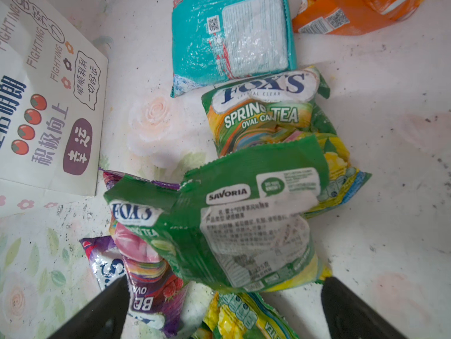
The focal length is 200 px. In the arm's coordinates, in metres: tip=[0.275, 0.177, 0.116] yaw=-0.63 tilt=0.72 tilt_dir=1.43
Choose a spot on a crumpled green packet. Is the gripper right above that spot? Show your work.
Crumpled green packet: at (254, 217)
Spot straight below the gripper: (234, 277)
Offset right in the picture: about 0.017 m
Offset up in the picture: about 0.032 m
Picture right, in the arm's axes = (cos(yaw), sin(yaw)) = (cos(-0.63), sin(-0.63)) = (0.808, -0.589)
Picture up, in the arm's axes = (-sin(yaw), cos(yaw)) = (0.589, 0.808)
Move = offset right * picture right + offset up * picture up = 0.017 * (0.808, -0.589) + 0.032 * (0.589, 0.808) = (0.033, 0.016) m
Goal = tip + move = (0.275, 0.177) + (0.033, 0.016) = (0.308, 0.193) m
Distance to move = sqrt(0.033^2 + 0.016^2) = 0.037 m
Lined up (within 0.02 m)? 0.037 >= 0.02, so no
